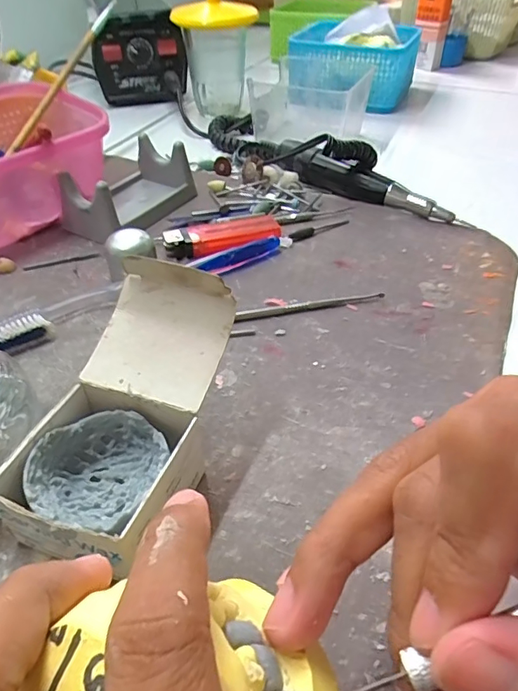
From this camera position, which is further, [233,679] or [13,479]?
[13,479]

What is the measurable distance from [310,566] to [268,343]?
0.526ft

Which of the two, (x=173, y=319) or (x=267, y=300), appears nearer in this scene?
(x=173, y=319)

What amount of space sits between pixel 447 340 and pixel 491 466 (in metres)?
0.193

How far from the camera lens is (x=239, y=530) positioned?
0.192 metres

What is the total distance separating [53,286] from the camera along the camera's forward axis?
12.18 inches

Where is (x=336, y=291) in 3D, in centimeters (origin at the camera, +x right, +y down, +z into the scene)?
(4.7, -3.3, 30.2)

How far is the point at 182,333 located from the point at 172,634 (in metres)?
0.136

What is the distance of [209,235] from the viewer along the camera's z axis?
343mm

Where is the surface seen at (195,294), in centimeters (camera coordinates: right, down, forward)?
(-2.6, -2.1, 20.8)

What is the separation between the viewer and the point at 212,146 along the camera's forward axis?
48.1cm

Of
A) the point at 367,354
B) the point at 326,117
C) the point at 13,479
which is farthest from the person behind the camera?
the point at 326,117

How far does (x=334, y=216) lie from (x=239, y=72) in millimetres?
254

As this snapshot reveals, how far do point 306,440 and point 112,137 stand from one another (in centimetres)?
50.1

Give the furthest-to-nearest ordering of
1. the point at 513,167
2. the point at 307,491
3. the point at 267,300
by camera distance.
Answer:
the point at 513,167, the point at 267,300, the point at 307,491

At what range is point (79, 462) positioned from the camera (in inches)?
7.89

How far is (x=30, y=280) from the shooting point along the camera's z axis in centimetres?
31.4

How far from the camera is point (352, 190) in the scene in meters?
0.389

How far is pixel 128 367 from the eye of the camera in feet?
0.664

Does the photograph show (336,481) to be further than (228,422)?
No

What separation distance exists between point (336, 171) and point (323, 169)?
1.1cm

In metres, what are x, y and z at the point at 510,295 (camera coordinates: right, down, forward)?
(0.154, -0.031, 0.306)

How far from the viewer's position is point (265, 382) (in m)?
0.248
